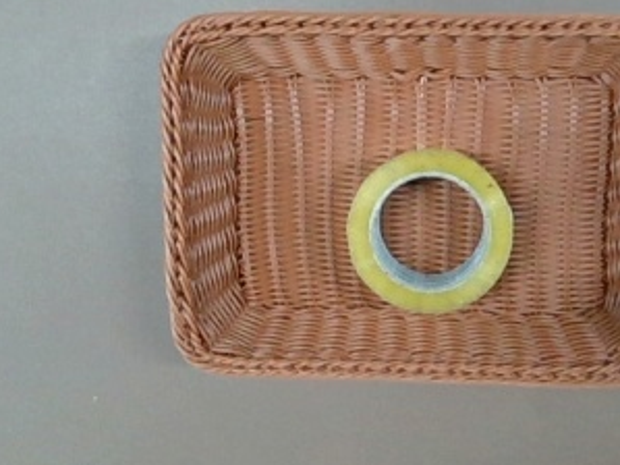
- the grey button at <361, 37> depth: no grey button in view
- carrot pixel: carrot not found
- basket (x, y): <193, 214>
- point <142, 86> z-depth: 614 mm
